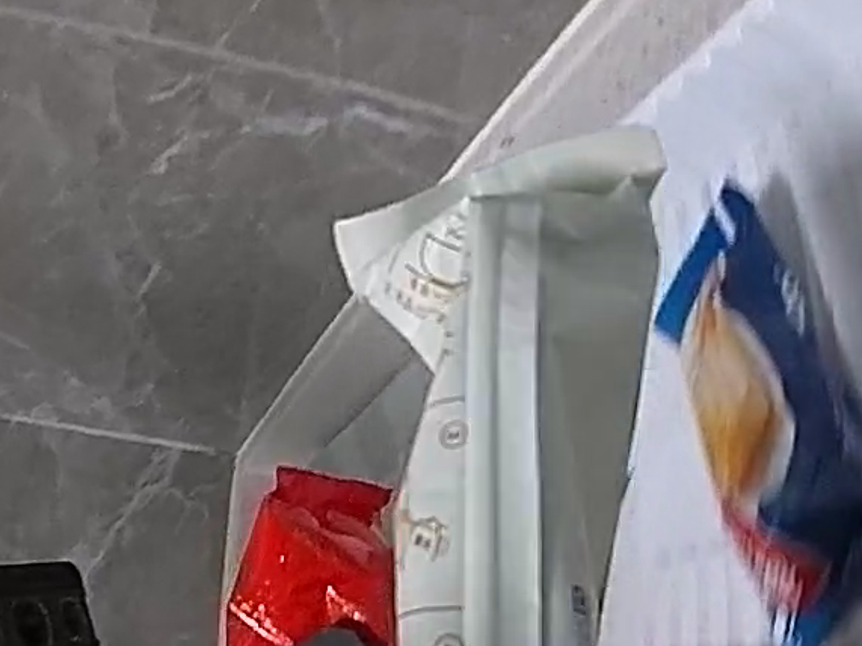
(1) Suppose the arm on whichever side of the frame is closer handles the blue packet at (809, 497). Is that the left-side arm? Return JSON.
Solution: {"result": "no"}
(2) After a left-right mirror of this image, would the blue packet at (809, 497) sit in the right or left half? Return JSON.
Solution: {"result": "left"}
